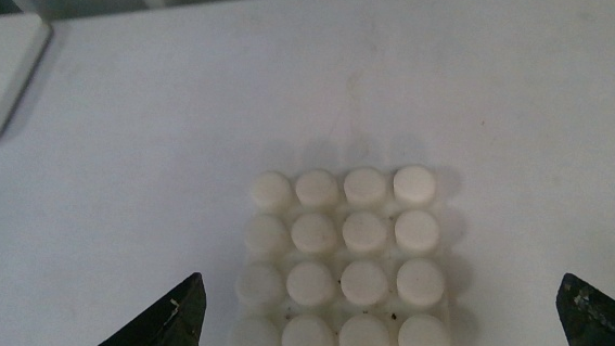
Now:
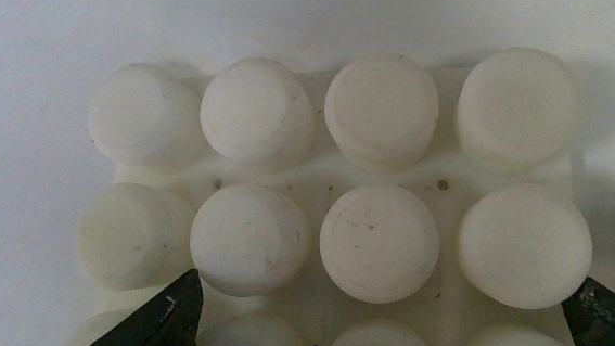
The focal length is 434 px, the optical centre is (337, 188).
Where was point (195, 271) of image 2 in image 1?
on the gripper
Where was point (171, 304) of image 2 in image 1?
on the gripper
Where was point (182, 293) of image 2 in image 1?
on the gripper
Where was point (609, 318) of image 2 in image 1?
on the gripper
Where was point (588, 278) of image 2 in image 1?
on the gripper
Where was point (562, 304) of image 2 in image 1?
on the gripper
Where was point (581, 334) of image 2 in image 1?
on the gripper
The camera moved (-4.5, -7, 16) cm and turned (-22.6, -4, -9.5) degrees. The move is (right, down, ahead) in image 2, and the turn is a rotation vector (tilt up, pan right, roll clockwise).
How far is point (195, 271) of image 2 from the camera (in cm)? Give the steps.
Match in image 1: it moves with the camera, so can't triangulate
Depth by eye ≈ 9.6 cm
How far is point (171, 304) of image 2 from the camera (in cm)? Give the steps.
Match in image 1: it moves with the camera, so can't triangulate
Depth by eye ≈ 8.5 cm
